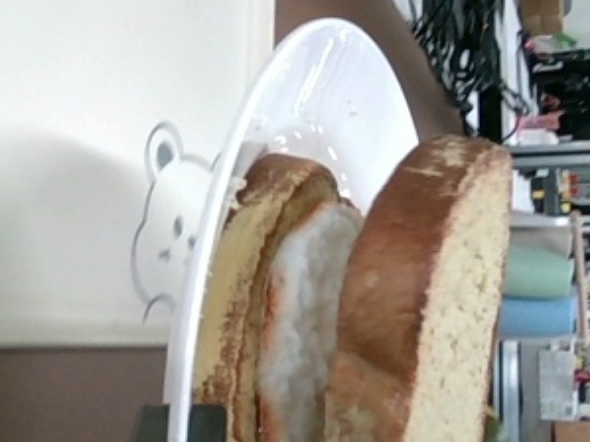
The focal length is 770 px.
Need depth of pixel (364, 8) from the camera. Give it in m.
~0.749 metres

what is the distance from camera to pixel (464, 423) minus the distance to pixel (437, 253)
Give it in m.
~0.031 metres

I want to know how far pixel (18, 28) is from the camera. Give it in m.
~0.281 metres

is pixel (133, 119) nearer to camera compared to pixel (261, 117)
no

distance pixel (364, 8) and pixel (133, 119)
Give it in m.
~0.451 metres

